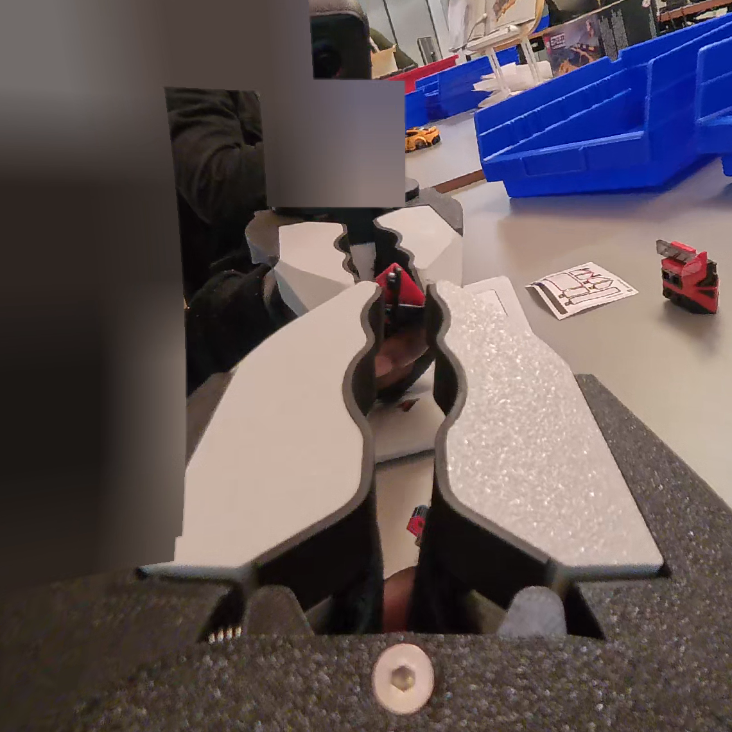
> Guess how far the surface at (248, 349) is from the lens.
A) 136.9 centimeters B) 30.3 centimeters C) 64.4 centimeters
B
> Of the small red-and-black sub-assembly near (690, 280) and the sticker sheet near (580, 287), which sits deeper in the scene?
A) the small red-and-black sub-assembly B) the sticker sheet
B
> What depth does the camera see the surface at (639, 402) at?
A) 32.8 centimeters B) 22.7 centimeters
B
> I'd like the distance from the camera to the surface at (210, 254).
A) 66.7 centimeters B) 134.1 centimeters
A
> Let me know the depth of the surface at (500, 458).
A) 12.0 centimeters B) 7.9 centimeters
B
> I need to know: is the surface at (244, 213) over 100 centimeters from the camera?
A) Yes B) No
B
